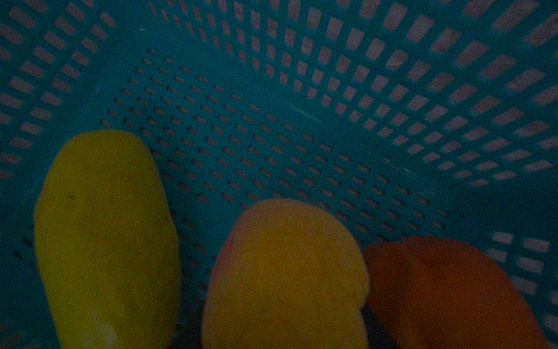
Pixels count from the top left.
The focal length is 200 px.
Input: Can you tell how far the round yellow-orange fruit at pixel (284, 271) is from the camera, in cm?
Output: Approx. 6.0 centimetres
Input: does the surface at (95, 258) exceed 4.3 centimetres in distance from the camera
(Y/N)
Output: Y
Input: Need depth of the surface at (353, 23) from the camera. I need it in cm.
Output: Approx. 8.7 centimetres
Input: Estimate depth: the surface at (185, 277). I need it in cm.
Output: Approx. 13.1 centimetres
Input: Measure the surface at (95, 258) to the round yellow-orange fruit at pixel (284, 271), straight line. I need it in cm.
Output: Approx. 8.5 centimetres
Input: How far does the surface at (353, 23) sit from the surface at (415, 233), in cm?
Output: Approx. 12.8 centimetres
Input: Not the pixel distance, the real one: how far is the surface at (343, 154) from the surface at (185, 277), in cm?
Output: Approx. 13.6 centimetres
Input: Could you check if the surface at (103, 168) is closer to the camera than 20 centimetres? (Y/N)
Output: Y
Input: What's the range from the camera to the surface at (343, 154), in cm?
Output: Approx. 14.4 centimetres
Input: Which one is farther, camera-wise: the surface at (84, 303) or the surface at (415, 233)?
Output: The surface at (415, 233)
